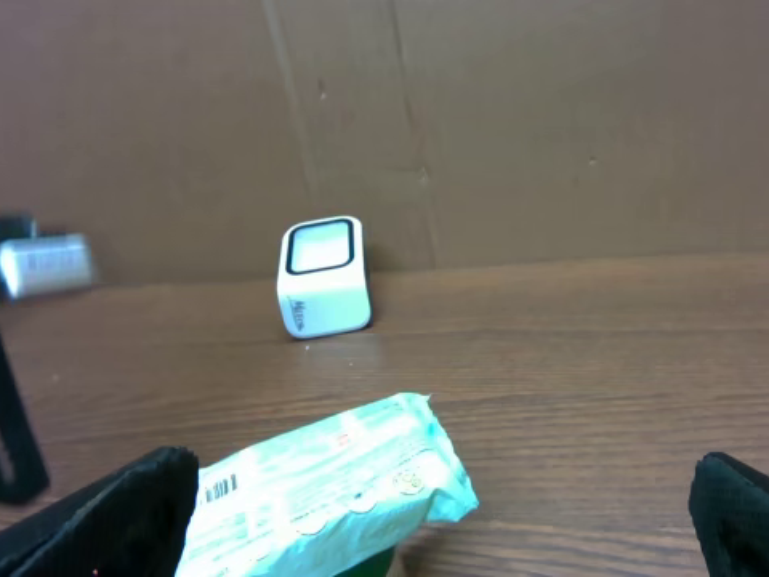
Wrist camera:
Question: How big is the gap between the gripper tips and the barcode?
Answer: Looks like 158 millimetres.

